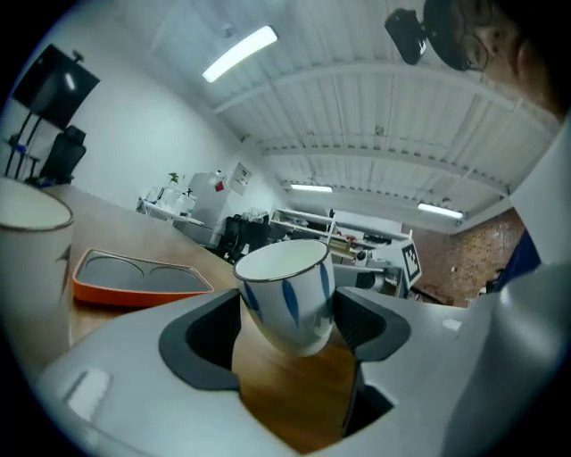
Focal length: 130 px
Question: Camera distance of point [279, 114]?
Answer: About 206 cm

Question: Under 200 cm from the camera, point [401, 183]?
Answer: No

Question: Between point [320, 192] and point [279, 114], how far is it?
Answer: About 287 cm

